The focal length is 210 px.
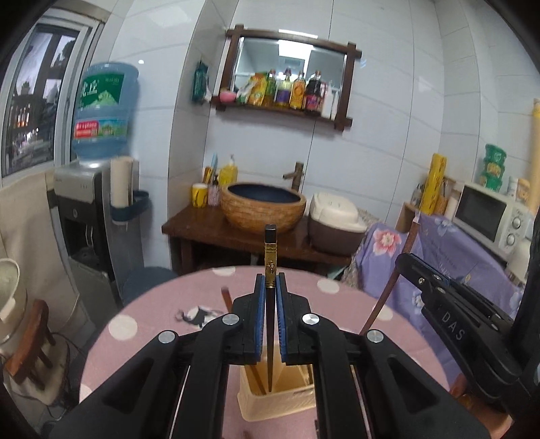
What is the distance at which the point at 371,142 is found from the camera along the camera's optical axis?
3.381ft

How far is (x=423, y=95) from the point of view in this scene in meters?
0.860

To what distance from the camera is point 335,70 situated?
0.889 m

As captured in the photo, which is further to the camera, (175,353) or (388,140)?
(388,140)

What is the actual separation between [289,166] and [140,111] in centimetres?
81.7

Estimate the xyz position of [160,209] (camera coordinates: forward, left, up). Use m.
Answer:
(0.816, 0.485, 0.074)

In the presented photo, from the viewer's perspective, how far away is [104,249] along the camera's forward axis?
60.4 centimetres

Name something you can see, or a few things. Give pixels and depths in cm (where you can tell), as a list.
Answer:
- gold band (270,263)
- cream utensil basket (276,405)
- pink polka-dot tablecloth (152,304): 40.1 cm

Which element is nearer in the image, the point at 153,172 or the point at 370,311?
the point at 370,311

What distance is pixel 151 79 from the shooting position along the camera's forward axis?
59.2 cm

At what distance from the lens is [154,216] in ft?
2.723

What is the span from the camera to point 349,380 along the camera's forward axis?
47 mm

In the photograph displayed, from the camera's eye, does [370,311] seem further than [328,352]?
Yes

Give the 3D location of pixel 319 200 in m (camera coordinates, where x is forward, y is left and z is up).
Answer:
(0.786, -0.189, 0.103)

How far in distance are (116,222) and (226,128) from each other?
76.2 centimetres

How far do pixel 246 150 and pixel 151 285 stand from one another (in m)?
0.846

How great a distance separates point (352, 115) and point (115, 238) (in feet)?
4.322

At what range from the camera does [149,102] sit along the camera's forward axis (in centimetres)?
63.5
